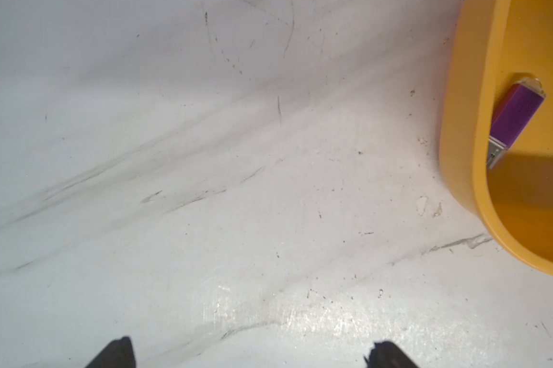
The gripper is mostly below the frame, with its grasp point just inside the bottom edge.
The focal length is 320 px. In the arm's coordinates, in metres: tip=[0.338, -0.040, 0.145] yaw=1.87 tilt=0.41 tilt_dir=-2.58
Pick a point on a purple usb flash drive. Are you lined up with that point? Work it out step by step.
Purple usb flash drive: pixel (523, 100)
Where the gripper would land: (278, 241)
Error right in the picture: about 0.142 m
Error up in the picture: about 0.084 m
Picture right, in the arm's axes = (cos(yaw), sin(yaw)) = (cos(1.87), sin(1.87)) = (-0.295, 0.956)
Picture up, in the arm's axes = (-sin(yaw), cos(yaw)) = (-0.956, -0.295)
Move = error right * picture right + error up * picture up = 0.142 * (-0.295, 0.956) + 0.084 * (-0.956, -0.295) = (-0.122, 0.111) m
Target = tip + move = (0.338, -0.040) + (-0.122, 0.111) = (0.216, 0.071) m
Distance to move = sqrt((-0.122)^2 + 0.111^2) = 0.165 m
Lined up (within 0.02 m)? 0.165 >= 0.02, so no
